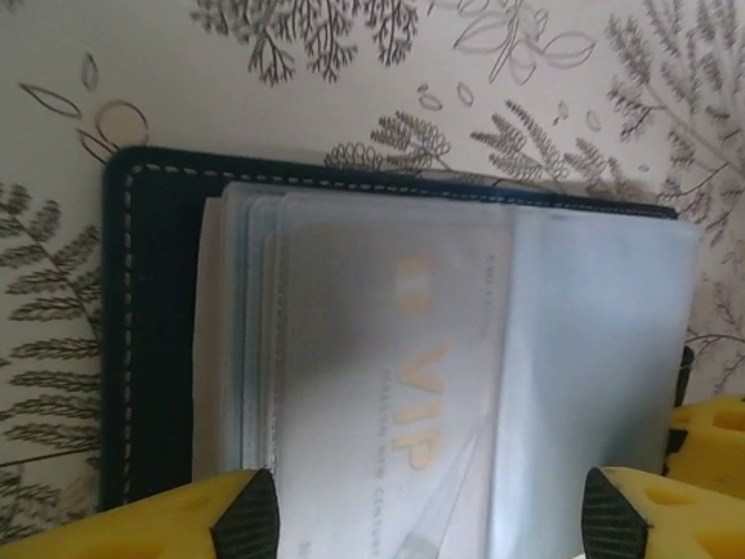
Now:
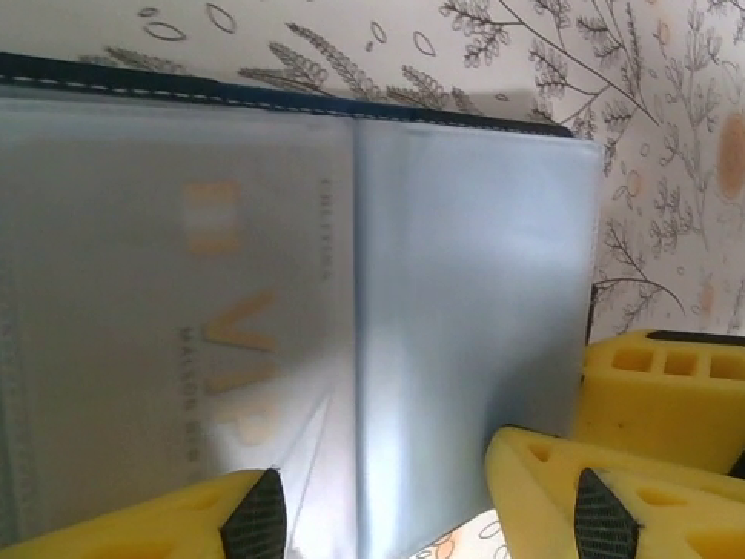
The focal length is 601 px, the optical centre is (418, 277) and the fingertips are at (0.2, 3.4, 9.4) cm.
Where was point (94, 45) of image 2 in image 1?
[389, 109]
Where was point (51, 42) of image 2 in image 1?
[366, 107]
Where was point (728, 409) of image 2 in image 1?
out of view
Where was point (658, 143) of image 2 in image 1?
out of view
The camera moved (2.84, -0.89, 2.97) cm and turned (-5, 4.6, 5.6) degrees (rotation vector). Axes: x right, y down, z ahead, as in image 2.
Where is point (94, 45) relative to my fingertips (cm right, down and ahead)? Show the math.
Same point in image 1: (389, 109)
Lens distortion: small
With the camera's turn undone = (389, 109) rotated by (5, -4.6, -5.6) degrees = (319, 55)
Disparity in x = 319 - 94 = 225 px
Pixels from centre = 319 - 418 = -99 px
Depth = (focal length * move right - pixels from centre * move ahead) / disparity = (601 * 2.84 - (-99) * 2.97) / 225 = (1706.84 - (-294.03)) / 225 = 2000.87 / 225 = 8.9 cm
Right of the camera = (x - centre x) * depth / focal length = (94 - 418) * 8.9 / 601 = -4.8 cm
Down from the camera = (y - centre y) * depth / focal length = (45 - 277) * 8.9 / 601 = -3.4 cm
From the fingertips = (right, down, depth) - fingertips = (-4.8, -3.4, 8.9) - (0.2, 3.4, 9.4) = (-5.0, -6.8, -0.5) cm
If I closed now, would that point be between the fingertips? no
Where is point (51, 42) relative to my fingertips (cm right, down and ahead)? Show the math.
Same point in image 1: (366, 107)
Lens distortion: small
With the camera's turn undone = (366, 107) rotated by (5, -4.6, -5.6) degrees = (295, 55)
Disparity in x = 295 - 51 = 244 px
Pixels from centre = 295 - 418 = -123 px
Depth = (focal length * move right - pixels from centre * move ahead) / disparity = (601 * 2.84 - (-123) * 2.97) / 244 = (1706.84 - (-365.31)) / 244 = 2072.15 / 244 = 8.5 cm
Right of the camera = (x - centre x) * depth / focal length = (51 - 418) * 8.5 / 601 = -5.2 cm
Down from the camera = (y - centre y) * depth / focal length = (42 - 277) * 8.5 / 601 = -3.3 cm
From the fingertips = (right, down, depth) - fingertips = (-5.2, -3.3, 8.5) - (0.2, 3.4, 9.4) = (-5.4, -6.7, -0.9) cm
If I closed now, would that point be between the fingertips? no
